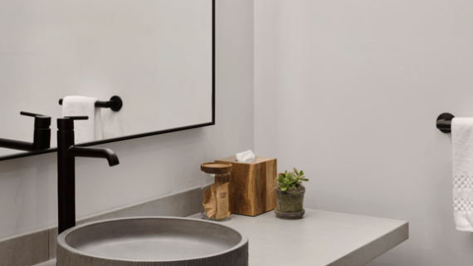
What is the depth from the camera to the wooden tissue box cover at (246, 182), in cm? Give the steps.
Opposite edges: (214, 162), (277, 162)
Physical span across the line of sight ≈ 18.3 cm
Span in pixels = 277 − 214 = 63 px
Focal length ≈ 610 px
Distance from the camera = focal length × physical span / span in pixels = 610 × 18.3 / 63 = 177.2 cm
